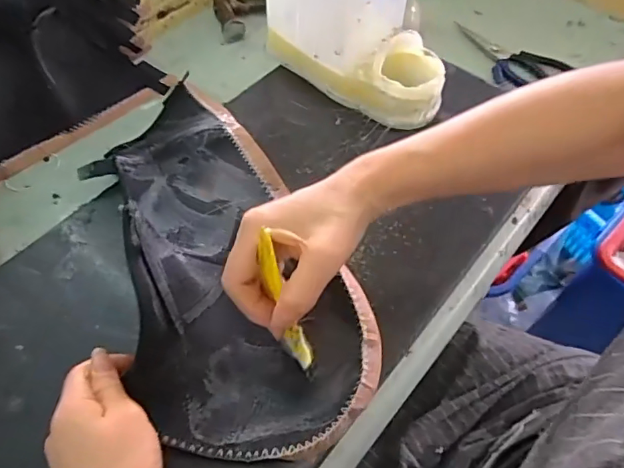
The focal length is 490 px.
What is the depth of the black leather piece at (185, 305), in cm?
40.0
